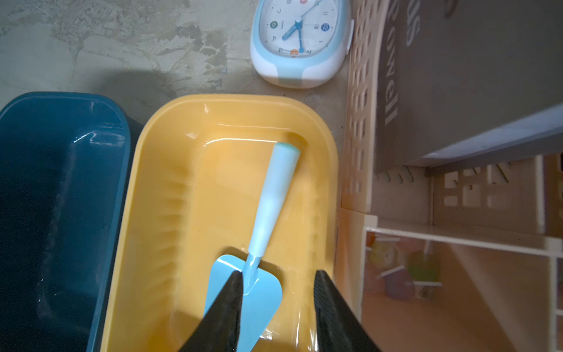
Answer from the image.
What's the depth to the point at 215,203? Answer: ~216mm
The point at 217,166 is how far from the camera? Answer: ~221mm
depth check: the point at 63,172 beyond the point at 396,265? Write 1 for yes and 0 for no. Answer: 1
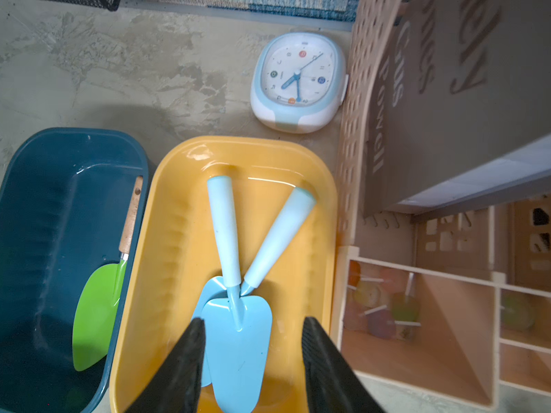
What's the depth to the point at 145,332? Answer: ~205mm
The point at 6,332 is how far from the camera? Answer: ~219mm
depth check: the point at 79,311 beyond the point at 433,330? Write 1 for yes and 0 for no. Answer: 1
